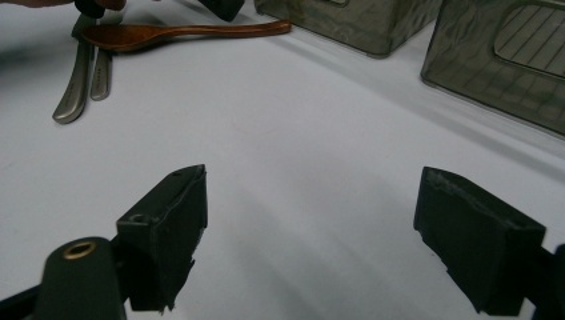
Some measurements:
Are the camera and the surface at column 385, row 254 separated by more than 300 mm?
No.
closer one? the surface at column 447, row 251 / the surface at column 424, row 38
The surface at column 447, row 251.
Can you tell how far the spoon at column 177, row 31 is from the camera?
Around 255 mm.
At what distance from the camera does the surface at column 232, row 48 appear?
Around 248 mm.
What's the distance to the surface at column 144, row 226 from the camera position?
Around 61 mm.
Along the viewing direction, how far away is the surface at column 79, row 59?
Around 252 mm.
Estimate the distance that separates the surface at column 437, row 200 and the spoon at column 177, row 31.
Around 253 mm.
